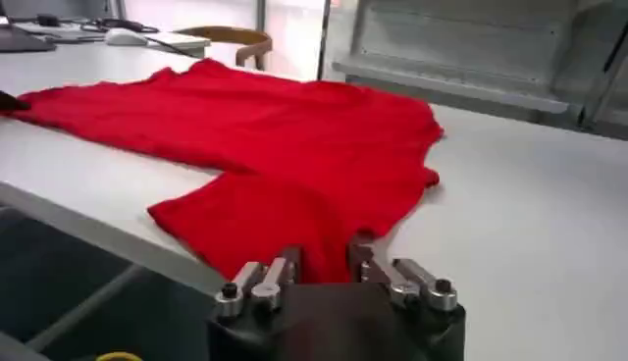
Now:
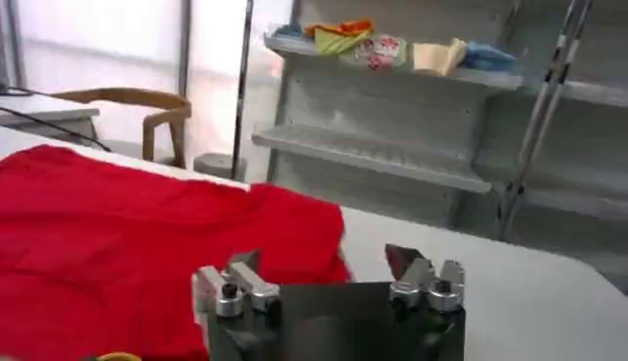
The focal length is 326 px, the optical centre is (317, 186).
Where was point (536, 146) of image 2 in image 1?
[623, 59]
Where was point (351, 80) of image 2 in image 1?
[427, 5]
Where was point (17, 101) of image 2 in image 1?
[154, 36]
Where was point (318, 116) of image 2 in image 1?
[391, 44]
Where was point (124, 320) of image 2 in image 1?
[313, 137]
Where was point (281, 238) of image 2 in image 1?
[387, 115]
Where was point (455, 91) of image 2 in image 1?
[539, 10]
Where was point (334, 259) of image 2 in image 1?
[427, 126]
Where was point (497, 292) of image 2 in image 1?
[551, 151]
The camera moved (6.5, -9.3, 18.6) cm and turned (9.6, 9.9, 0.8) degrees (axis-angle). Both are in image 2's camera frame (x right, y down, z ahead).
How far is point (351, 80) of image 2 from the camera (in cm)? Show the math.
Match in image 1: (427, 5)
Lens distortion: small
Without the rotation = (427, 5) rotated by (-9.6, -9.9, -0.8) degrees = (360, 75)
Parallax in x = 360 − 351 = 9 px, too small to triangulate
Depth by eye ≈ 149.1 cm
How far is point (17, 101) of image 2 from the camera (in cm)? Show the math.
Match in image 1: (154, 36)
Lens distortion: small
Without the rotation = (154, 36) rotated by (-9.6, -9.9, -0.8) degrees = (88, 89)
Parallax in x = 88 − 17 = 71 px
Pixels from centre = 88 − 317 = -229 px
Depth = (focal length × move right − pixels from centre × move ahead) ÷ parallax = (326 × 6.5 − (-229) × 18.6) ÷ 71 = (2119 − (-4259.4)) ÷ 71 = 6378.4 ÷ 71 = 89.8 cm
